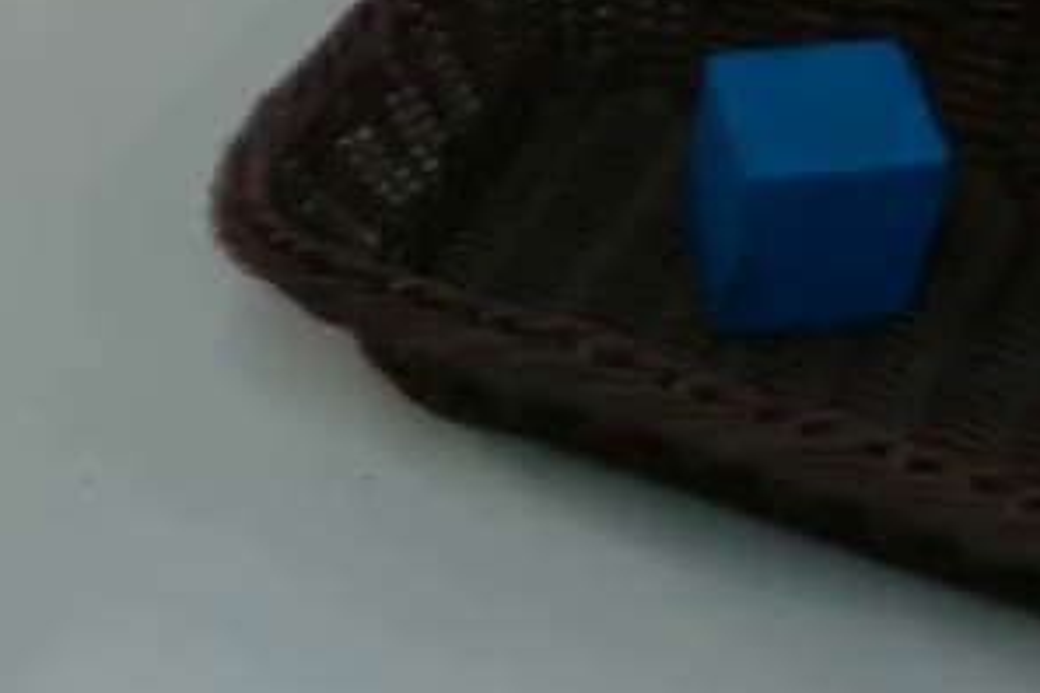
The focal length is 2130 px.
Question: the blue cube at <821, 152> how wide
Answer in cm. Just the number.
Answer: 6.6

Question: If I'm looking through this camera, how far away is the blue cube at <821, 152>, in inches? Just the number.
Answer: 20.3

